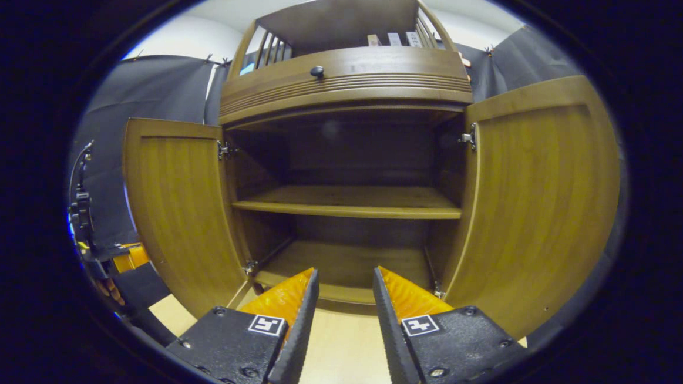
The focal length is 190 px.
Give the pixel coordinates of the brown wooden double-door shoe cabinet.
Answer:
(344, 90)
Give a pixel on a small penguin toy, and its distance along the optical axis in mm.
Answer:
not in frame
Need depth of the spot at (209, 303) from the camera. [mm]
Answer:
308 millimeters
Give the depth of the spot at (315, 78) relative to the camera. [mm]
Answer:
304 millimeters
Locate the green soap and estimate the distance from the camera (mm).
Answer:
not in view
